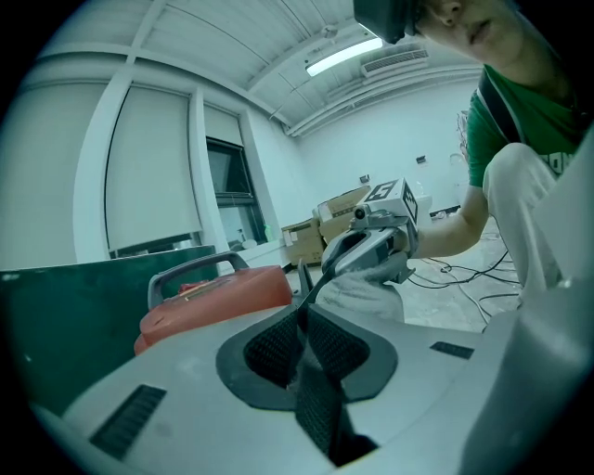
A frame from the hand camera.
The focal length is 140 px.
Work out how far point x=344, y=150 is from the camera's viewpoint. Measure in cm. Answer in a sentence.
From the viewpoint of this photo, point x=344, y=150 is 243.4 centimetres away.
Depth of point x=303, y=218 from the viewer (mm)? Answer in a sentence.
Point x=303, y=218 has a depth from the camera of 2255 millimetres.
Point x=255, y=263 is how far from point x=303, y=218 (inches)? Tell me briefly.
Straight-line distance, point x=303, y=218 to point x=255, y=263: 46.5 inches.
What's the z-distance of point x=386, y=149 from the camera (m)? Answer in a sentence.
In camera coordinates, point x=386, y=149 has a depth of 2.077 metres.
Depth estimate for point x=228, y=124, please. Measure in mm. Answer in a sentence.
The range from the camera to point x=228, y=124 is 1587 millimetres.
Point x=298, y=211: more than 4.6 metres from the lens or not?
No
